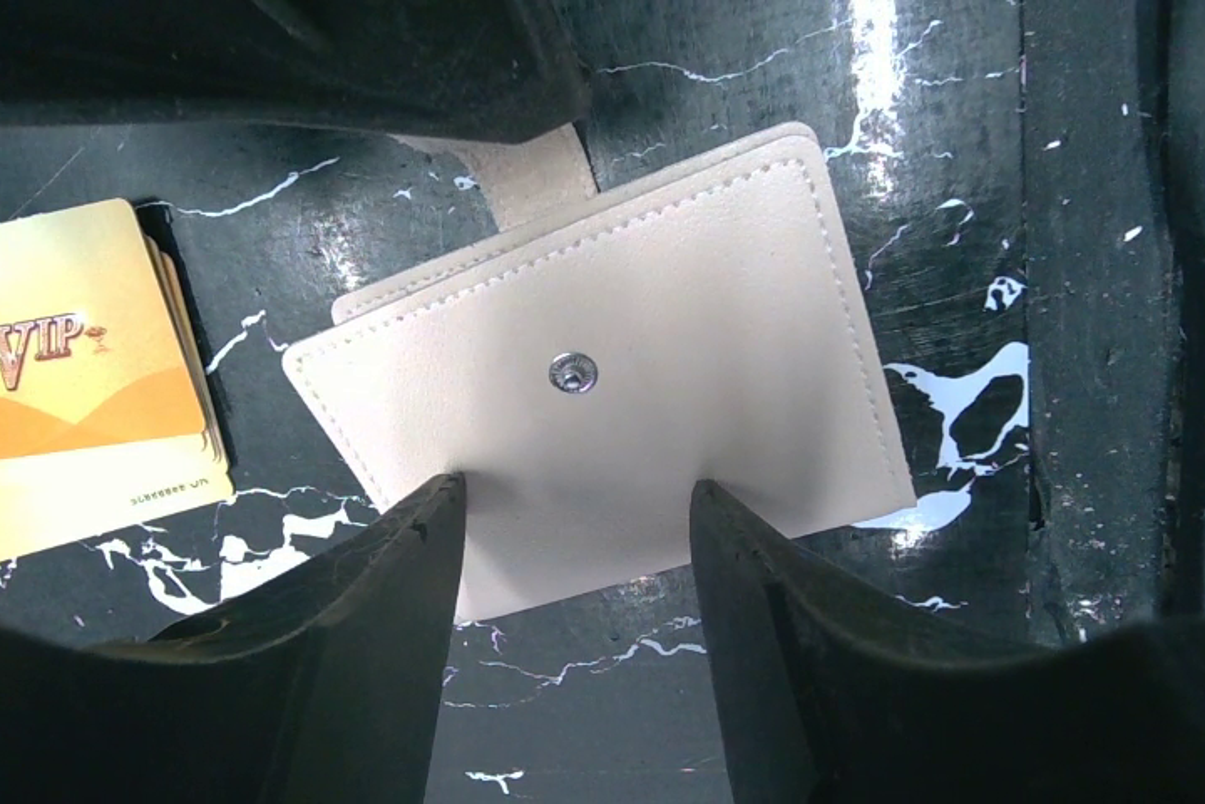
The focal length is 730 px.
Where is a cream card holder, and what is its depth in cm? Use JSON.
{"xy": [683, 280], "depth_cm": 12.7}
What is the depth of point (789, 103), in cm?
13.2
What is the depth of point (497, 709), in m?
0.19
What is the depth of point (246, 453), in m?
0.17
